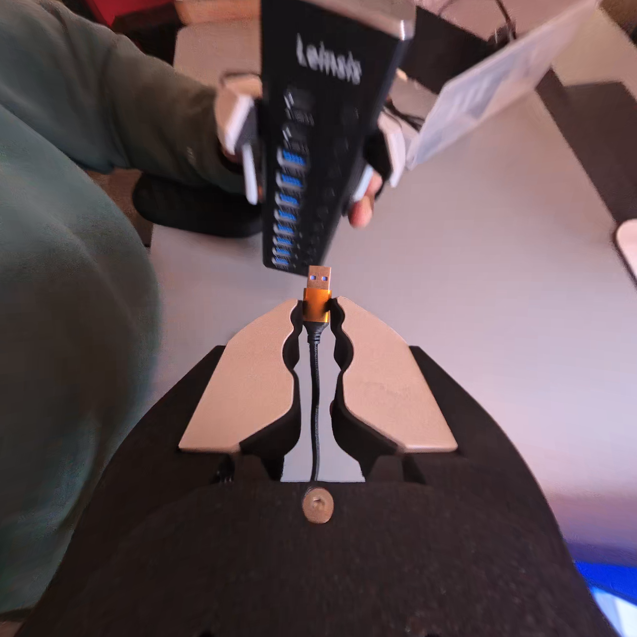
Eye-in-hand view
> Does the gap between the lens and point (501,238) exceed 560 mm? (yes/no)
no
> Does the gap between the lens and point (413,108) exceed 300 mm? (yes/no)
yes
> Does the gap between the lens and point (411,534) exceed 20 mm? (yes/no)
yes
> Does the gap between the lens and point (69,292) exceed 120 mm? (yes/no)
yes
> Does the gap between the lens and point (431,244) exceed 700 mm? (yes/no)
no
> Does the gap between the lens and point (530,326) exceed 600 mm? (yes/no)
no
